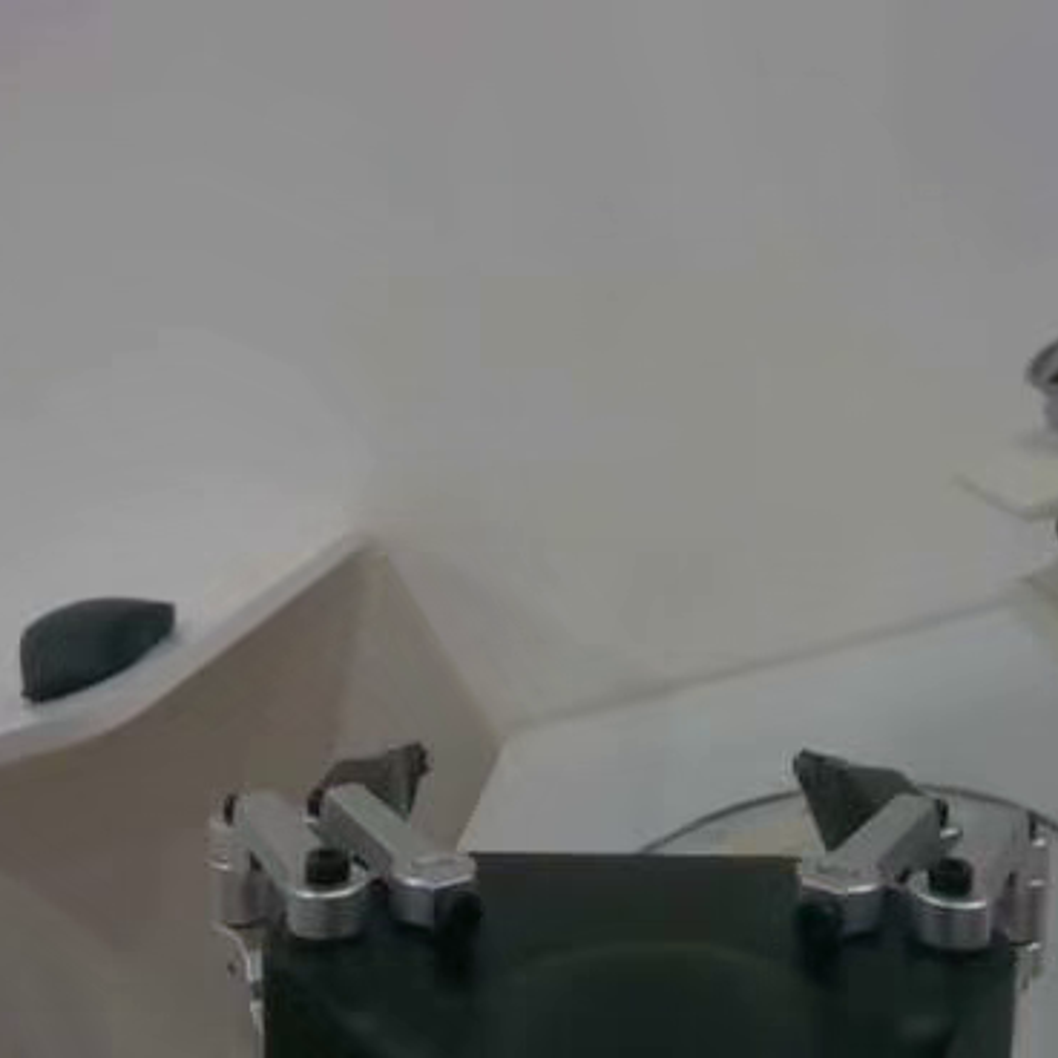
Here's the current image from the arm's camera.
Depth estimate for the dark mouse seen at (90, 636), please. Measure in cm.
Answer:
53.1 cm
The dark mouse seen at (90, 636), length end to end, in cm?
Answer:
8.8 cm
